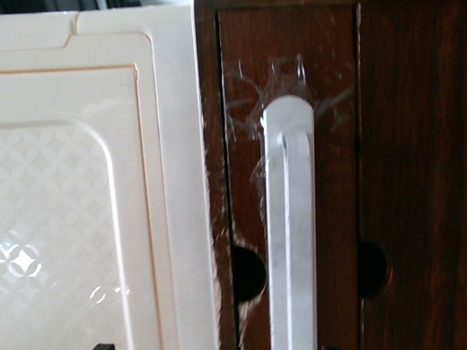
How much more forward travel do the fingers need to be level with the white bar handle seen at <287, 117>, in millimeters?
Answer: Roughly 59mm.
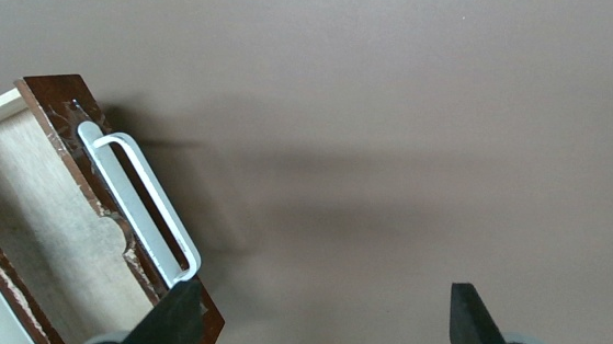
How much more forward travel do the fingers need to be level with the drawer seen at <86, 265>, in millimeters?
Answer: Roughly 275mm.
